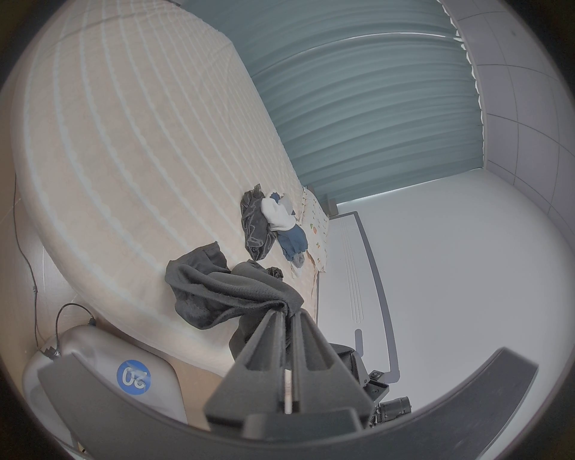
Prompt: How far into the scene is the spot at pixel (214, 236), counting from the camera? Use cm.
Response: Approximately 38.2 cm

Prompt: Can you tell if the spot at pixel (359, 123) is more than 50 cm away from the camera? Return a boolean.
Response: True

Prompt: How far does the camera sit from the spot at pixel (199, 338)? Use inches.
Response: Approximately 10.1 in

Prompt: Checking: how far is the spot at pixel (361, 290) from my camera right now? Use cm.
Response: Approximately 90.0 cm

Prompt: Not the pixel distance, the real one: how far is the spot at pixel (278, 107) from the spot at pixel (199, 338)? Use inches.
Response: Approximately 71.0 in

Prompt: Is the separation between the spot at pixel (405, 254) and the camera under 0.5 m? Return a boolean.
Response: False

